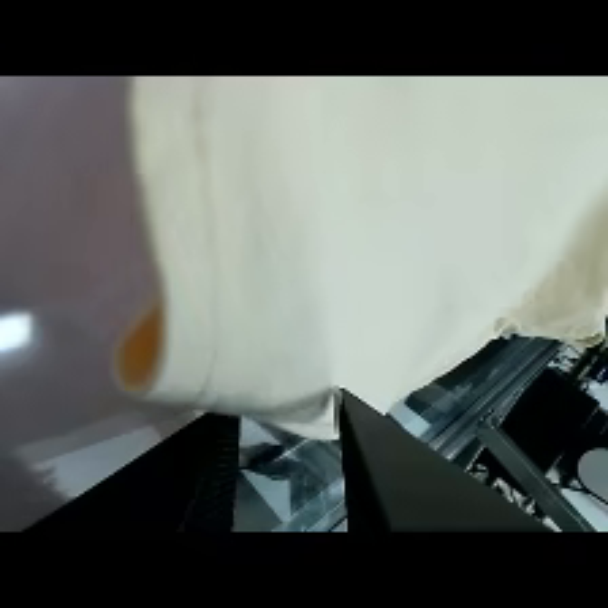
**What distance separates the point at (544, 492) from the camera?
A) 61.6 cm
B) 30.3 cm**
A

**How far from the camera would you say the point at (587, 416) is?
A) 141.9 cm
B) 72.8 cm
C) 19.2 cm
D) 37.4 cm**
B

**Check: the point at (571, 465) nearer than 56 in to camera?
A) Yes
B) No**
A

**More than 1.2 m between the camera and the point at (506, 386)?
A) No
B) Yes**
A

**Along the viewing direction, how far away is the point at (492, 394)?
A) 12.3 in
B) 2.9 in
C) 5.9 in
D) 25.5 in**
D

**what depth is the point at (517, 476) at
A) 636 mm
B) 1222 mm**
A

